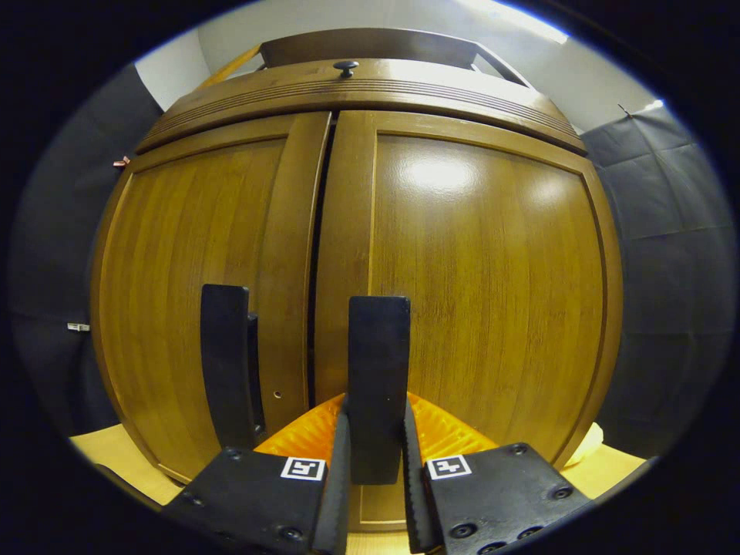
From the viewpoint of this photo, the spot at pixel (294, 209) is 16.0 centimetres away.
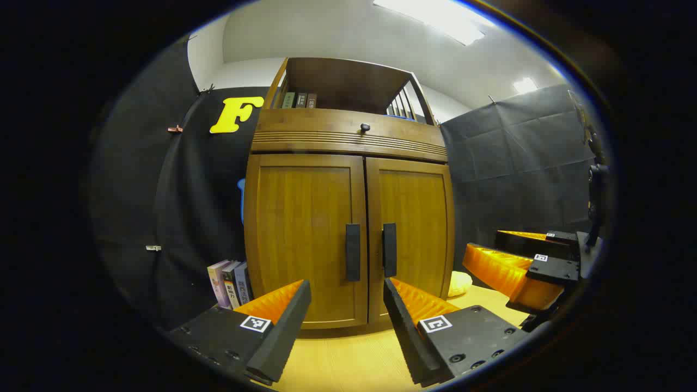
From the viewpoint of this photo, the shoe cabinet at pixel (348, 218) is 40.0 centimetres away.
